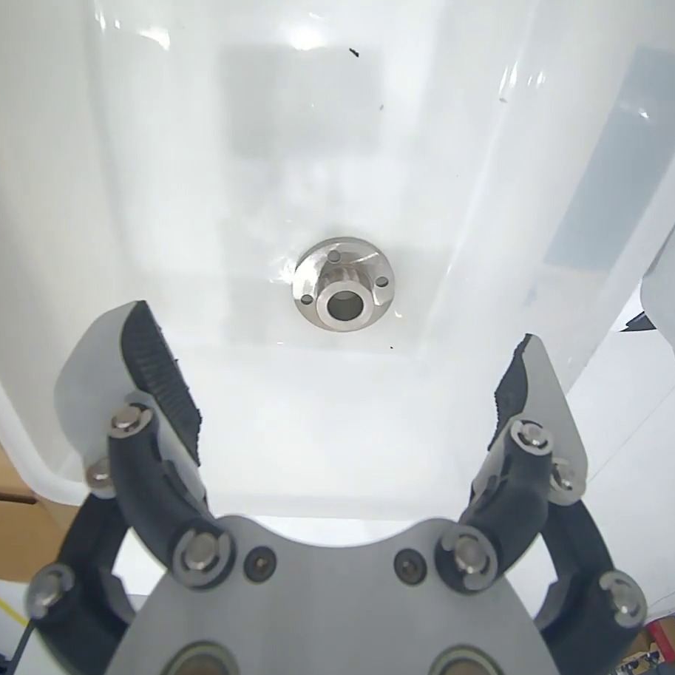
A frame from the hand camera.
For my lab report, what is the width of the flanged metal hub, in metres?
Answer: 0.056 m.
